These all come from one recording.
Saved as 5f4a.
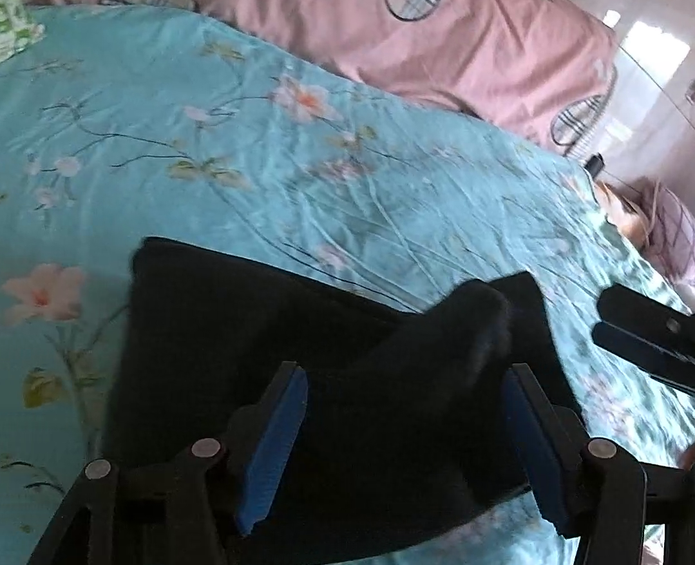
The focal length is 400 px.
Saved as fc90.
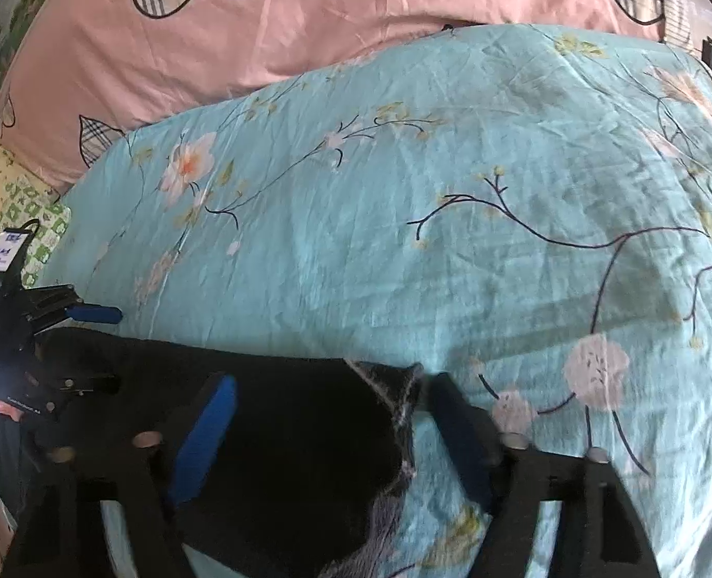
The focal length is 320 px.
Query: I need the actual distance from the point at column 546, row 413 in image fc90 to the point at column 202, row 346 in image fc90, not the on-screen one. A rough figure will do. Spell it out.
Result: eighteen centimetres
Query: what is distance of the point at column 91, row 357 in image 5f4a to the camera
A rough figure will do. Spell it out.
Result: twenty centimetres
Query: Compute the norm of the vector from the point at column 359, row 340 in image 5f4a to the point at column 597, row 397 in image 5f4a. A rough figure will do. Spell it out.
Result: twenty-five centimetres
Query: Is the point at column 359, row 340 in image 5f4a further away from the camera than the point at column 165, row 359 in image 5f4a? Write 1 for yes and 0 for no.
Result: 1
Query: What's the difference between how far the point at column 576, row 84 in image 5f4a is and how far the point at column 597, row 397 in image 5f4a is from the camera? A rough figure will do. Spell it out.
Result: forty-two centimetres
